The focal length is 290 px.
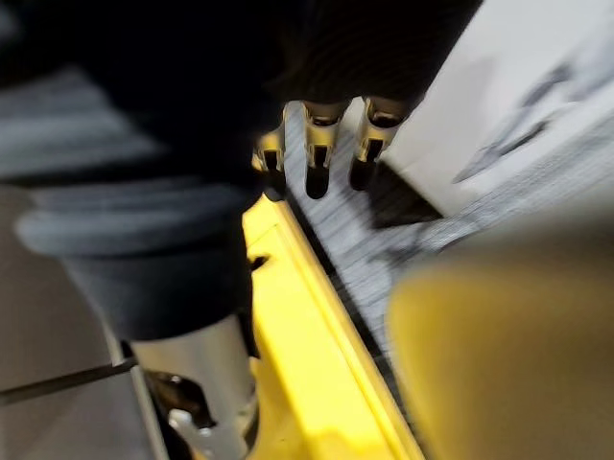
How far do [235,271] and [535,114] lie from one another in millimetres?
405

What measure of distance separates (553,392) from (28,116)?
17.2cm

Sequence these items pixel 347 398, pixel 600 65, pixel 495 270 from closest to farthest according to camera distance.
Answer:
pixel 495 270 → pixel 600 65 → pixel 347 398

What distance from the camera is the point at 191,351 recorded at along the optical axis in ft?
0.213

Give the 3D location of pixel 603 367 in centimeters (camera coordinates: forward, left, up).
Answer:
(10.2, -11.0, -4.5)

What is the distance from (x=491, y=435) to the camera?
0.122 metres

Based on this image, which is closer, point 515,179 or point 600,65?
point 600,65

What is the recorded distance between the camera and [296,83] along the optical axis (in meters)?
0.063

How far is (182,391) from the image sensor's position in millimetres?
68

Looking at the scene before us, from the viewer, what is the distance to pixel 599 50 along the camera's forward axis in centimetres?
25.3

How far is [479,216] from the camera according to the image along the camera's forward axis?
51.2cm

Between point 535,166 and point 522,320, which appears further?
point 535,166

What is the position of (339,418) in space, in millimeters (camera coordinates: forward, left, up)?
(440, -60, -268)

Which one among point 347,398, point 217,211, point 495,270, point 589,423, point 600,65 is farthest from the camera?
point 347,398

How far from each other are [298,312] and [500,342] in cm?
37.2

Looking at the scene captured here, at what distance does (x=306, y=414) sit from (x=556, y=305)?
44.0 cm

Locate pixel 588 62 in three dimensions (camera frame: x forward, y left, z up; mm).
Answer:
(265, -273, 170)

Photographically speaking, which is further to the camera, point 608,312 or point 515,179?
point 515,179

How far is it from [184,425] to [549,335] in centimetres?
13.4

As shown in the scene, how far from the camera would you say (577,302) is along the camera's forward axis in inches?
4.39

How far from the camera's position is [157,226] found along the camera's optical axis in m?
0.053

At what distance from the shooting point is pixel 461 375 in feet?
0.441

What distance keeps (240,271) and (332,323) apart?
39.8cm
